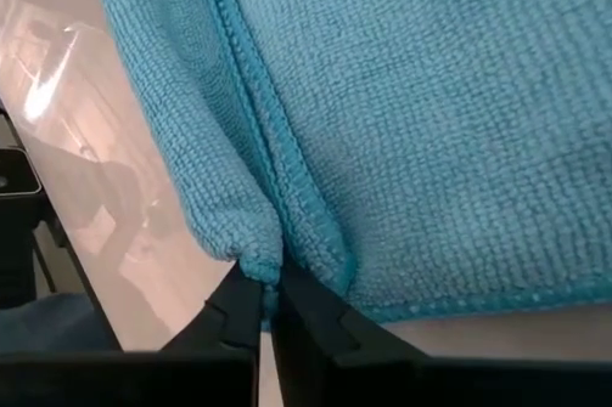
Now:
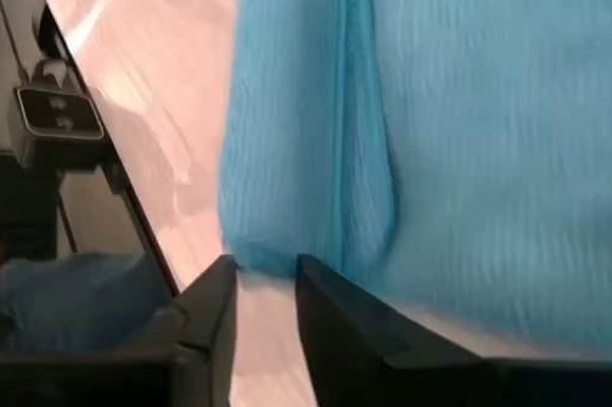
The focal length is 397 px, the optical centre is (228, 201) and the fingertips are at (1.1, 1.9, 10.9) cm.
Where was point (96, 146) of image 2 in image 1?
[34, 200]
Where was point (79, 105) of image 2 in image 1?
[14, 159]
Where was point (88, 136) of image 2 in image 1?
[23, 192]
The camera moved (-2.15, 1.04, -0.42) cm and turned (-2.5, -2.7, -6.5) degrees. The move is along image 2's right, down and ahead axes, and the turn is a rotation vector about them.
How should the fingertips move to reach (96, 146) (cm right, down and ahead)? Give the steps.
In image 1: (34, 200)
Lens distortion: small
Without the rotation = (34, 200) rotated by (2.5, 2.7, 6.5) degrees = (59, 162)
Shift in x = 59 - 96 = -37 px
Pixels from centre = 59 - 228 = -169 px
Depth = (focal length * move right - pixels from centre * move ahead) / shift = (397 * (-2.15) - (-169) * (-0.42)) / (-37) = (-853.55 - 70.98) / (-37) = -924.53 / (-37) = 25.0 cm
Right of the camera = (x - centre x) * depth / focal length = (96 - 228) * 25.0 / 397 = -8.3 cm
Down from the camera = (y - centre y) * depth / focal length = (146 - 201) * 25.0 / 397 = -3.5 cm
From the fingertips = (right, down, depth) - fingertips = (-8.3, -3.5, 25.0) - (1.1, 1.9, 10.9) = (-9.4, -5.4, 14.1) cm
Between the fingers? no
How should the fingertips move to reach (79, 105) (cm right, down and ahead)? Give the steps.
In image 1: (14, 159)
Lens distortion: small
Without the rotation = (14, 159) rotated by (2.5, 2.7, 6.5) degrees = (43, 120)
Shift in x = 43 - 79 = -36 px
Pixels from centre = 43 - 228 = -185 px
Depth = (focal length * move right - pixels from centre * move ahead) / shift = (397 * (-2.15) - (-185) * (-0.42)) / (-36) = (-853.55 - 77.7) / (-36) = -931.25 / (-36) = 25.9 cm
Right of the camera ~ -9.8 cm
Down from the camera ~ -6.4 cm
From the fingertips = (right, down, depth) - fingertips = (-9.8, -6.4, 25.9) - (1.1, 1.9, 10.9) = (-10.9, -8.3, 15.0) cm
Between the fingers? no
